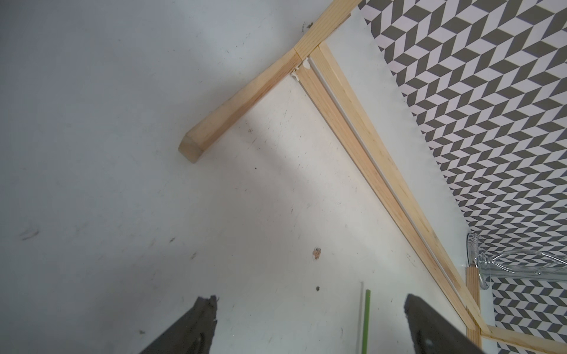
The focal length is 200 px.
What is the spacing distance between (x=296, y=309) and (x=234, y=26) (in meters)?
0.234

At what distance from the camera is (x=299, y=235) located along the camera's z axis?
183 mm

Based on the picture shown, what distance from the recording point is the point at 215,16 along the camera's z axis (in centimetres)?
16.4

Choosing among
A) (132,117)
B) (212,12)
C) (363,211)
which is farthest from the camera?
(363,211)

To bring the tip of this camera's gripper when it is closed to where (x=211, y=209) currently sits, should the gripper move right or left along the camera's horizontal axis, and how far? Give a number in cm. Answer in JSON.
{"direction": "left", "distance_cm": 6.1}

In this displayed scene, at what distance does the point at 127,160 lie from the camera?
11.3cm

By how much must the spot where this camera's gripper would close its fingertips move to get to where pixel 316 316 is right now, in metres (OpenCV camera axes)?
(0.014, 0.055, 0.082)

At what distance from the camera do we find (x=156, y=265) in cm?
11.2

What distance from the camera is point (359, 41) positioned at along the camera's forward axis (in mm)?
330

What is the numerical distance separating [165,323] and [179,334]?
0.059 meters

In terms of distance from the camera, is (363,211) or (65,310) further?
(363,211)

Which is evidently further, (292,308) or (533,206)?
(533,206)

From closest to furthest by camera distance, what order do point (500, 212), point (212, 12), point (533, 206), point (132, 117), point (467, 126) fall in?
1. point (132, 117)
2. point (212, 12)
3. point (467, 126)
4. point (533, 206)
5. point (500, 212)

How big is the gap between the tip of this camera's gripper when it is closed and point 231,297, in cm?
6.3

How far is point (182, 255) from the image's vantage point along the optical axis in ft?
0.395

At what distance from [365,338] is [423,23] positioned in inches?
17.61

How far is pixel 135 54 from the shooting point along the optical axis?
12.6 centimetres

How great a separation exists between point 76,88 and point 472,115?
55.2 cm

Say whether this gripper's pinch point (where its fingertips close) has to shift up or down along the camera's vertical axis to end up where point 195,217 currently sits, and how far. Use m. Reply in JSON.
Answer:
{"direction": "up", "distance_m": 0.033}

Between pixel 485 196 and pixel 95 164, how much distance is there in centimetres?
71.3

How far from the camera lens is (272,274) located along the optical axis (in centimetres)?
15.7

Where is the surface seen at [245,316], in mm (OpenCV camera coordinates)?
(-38, 83, 138)

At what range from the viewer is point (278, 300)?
15.6 cm

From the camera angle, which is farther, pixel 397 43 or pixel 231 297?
pixel 397 43

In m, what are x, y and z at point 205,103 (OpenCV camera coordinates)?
(-0.071, -0.061, 0.148)

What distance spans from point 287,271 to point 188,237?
8.2 centimetres

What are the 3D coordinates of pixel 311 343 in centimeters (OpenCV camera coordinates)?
(0.9, 12.2, 16.8)
